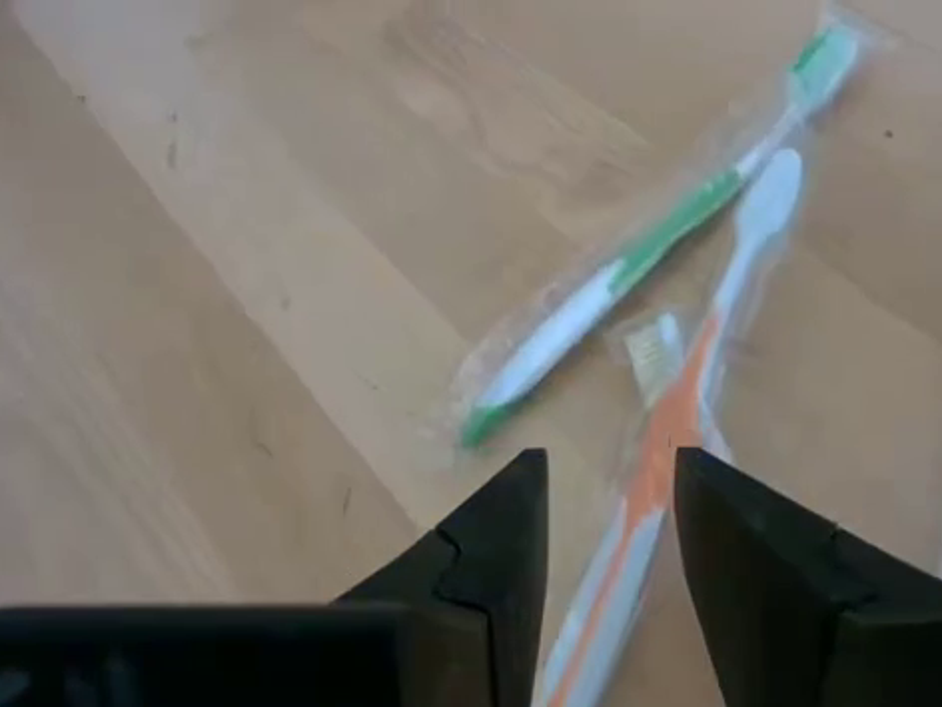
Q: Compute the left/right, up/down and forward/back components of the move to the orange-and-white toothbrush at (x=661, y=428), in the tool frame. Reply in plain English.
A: Using the gripper's own axes, the move from the fingertips to the orange-and-white toothbrush at (x=661, y=428) is 2.1 cm right, 2.3 cm down and 6.4 cm forward.
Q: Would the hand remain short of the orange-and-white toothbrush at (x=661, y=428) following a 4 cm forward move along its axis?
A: Yes
